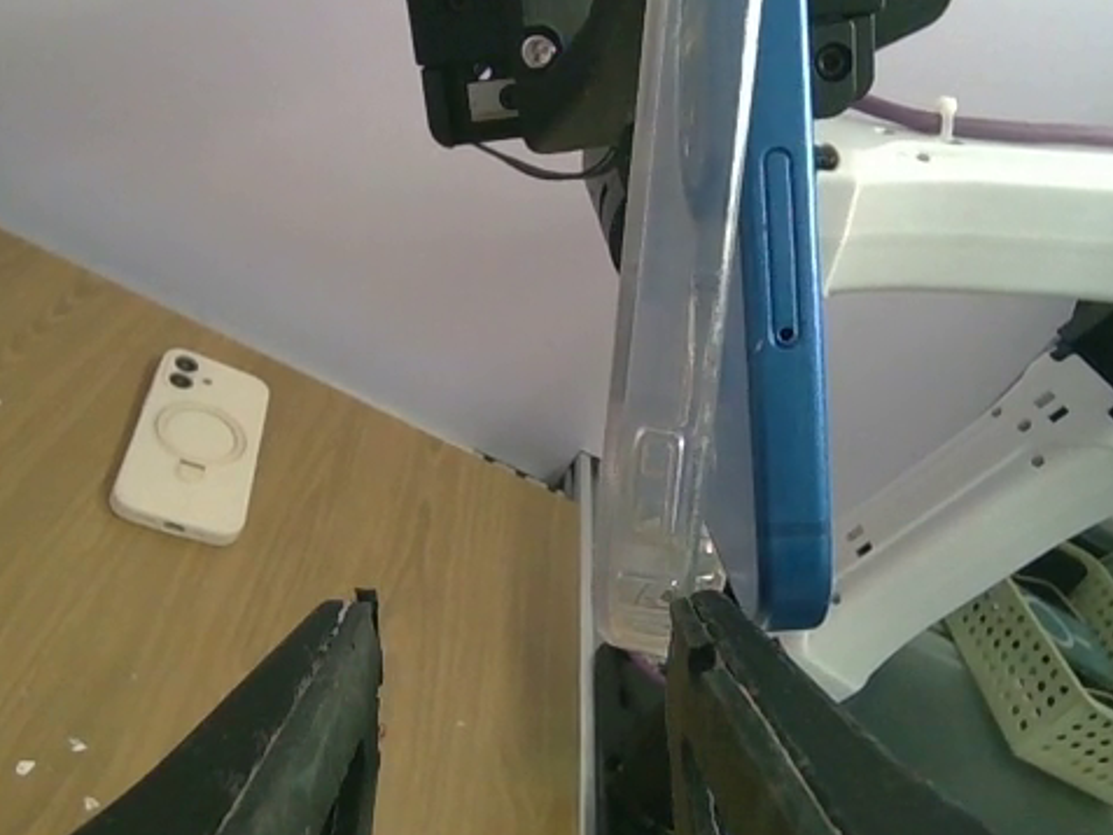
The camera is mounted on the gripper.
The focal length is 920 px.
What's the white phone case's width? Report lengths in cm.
approximately 7.5 cm

